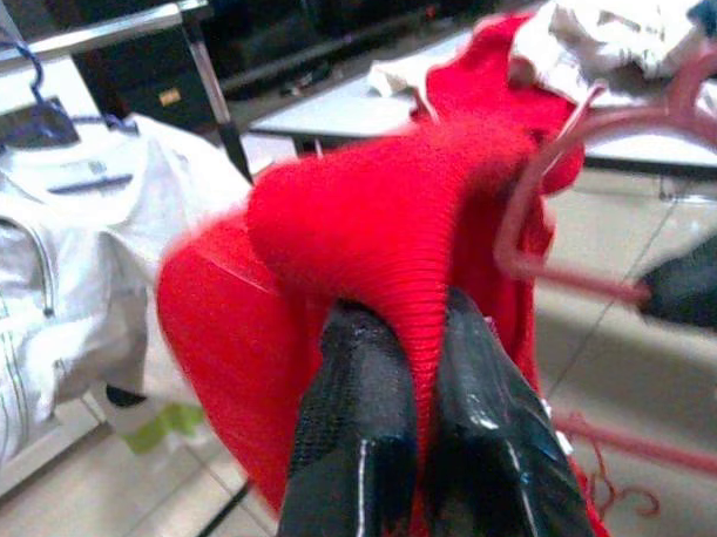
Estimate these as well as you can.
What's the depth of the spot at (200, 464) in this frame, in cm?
Somewhere near 110.1 centimetres.

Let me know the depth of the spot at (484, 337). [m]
That's 0.066 metres.

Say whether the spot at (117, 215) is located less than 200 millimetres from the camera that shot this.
no

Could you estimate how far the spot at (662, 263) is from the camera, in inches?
5.4 inches or so.

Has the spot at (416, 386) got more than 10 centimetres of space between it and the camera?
no

